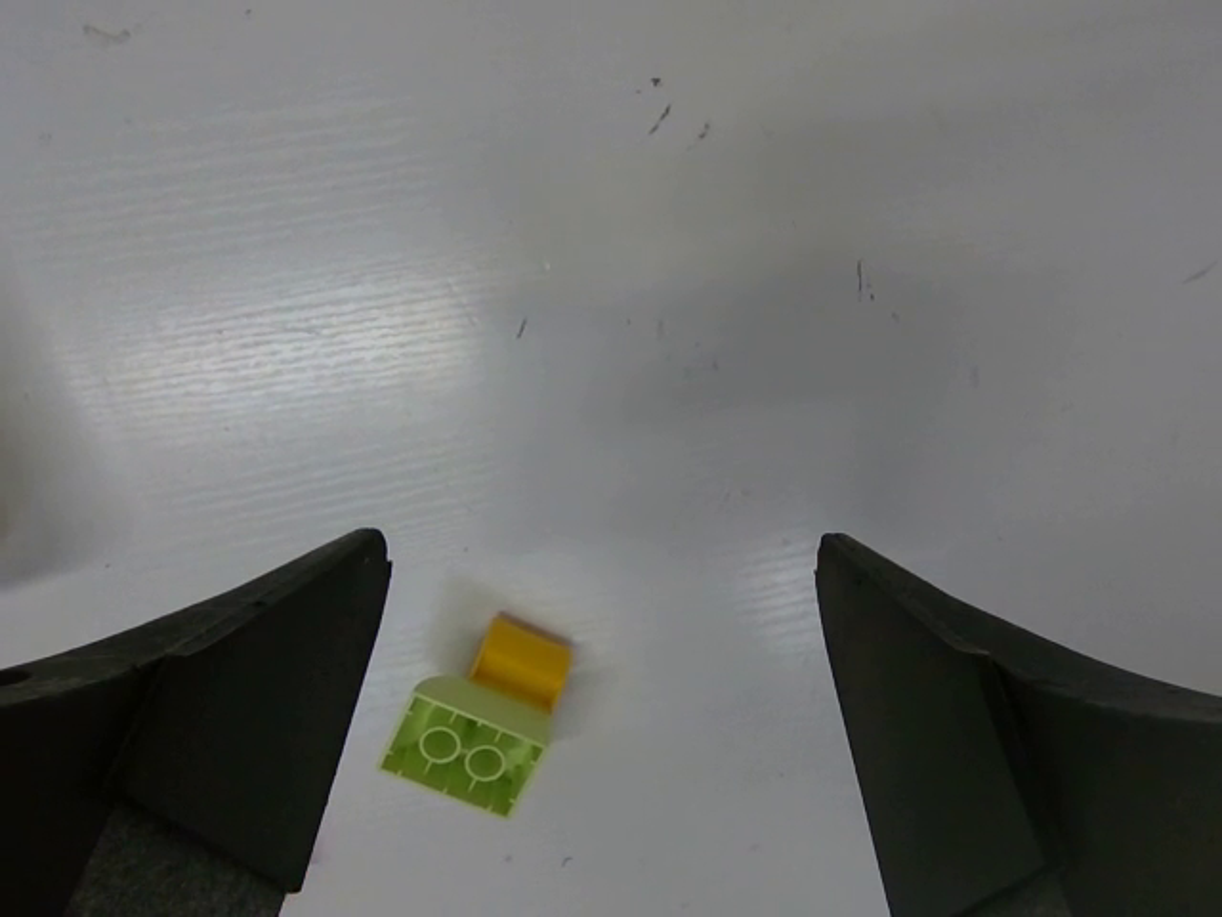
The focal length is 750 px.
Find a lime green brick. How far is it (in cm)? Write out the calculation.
Location: (472, 744)
Edge pixels: (404, 716), (535, 769)
Apparent span = sqrt((535 - 404)^2 + (769 - 716)^2) = 141 px
Physical span: about 4.6 cm
Distance = focal length * physical span / apparent span = 750 * 4.6 / 141 = 24.5 cm
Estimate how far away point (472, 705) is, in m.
0.242
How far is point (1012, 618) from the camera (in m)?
0.288
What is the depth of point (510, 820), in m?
0.294
